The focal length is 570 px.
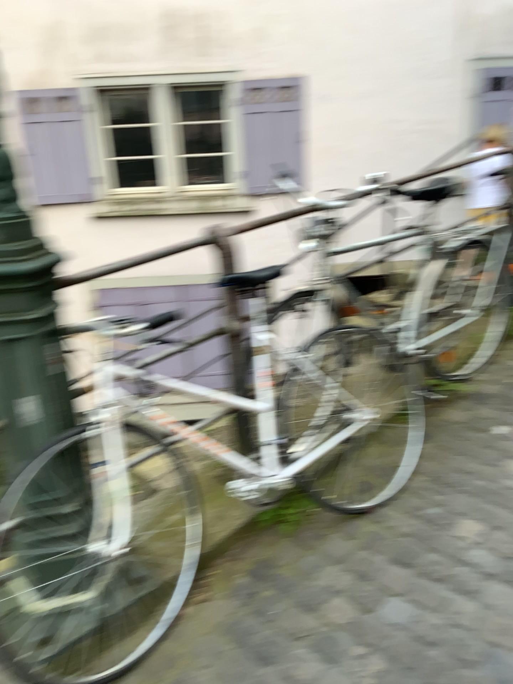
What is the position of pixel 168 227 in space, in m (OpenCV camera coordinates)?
(-0.27, -0.35, 1.74)

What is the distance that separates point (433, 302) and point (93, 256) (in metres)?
1.72

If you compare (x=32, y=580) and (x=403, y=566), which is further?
(x=403, y=566)

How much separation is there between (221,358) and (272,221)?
0.51 metres

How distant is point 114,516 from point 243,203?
3.60ft

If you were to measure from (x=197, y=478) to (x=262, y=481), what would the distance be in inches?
18.0

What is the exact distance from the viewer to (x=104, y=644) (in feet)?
5.18

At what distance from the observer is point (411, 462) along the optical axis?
226 cm

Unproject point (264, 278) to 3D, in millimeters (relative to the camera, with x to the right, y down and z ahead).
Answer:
(23, -206, 1877)

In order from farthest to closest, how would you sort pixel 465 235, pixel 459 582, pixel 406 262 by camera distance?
pixel 465 235 → pixel 406 262 → pixel 459 582

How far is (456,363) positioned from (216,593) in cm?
181

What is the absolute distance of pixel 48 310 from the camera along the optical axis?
1364mm

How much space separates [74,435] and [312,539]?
2.93ft

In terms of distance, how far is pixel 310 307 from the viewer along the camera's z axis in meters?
2.17

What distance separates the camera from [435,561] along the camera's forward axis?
5.90ft

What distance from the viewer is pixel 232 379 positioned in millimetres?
1977

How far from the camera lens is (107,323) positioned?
1427 millimetres

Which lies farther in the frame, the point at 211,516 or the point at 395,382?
the point at 395,382

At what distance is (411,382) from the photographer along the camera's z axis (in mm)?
2797

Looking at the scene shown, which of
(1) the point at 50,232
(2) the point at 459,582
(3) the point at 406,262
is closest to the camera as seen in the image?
(1) the point at 50,232

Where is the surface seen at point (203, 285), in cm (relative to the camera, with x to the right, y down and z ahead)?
(-15, -15, 160)

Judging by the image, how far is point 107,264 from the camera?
5.13 ft

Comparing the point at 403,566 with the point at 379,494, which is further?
the point at 379,494
